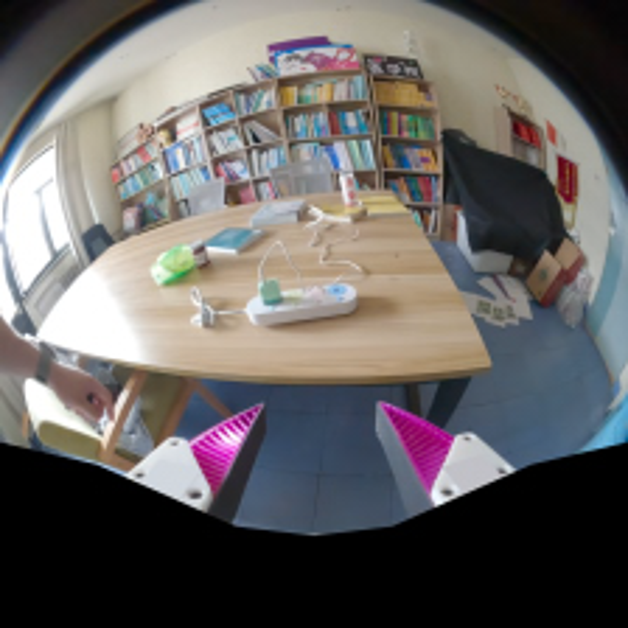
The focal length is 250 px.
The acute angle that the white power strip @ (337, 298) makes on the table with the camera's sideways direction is 5 deg.
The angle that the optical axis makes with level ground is 41 deg.
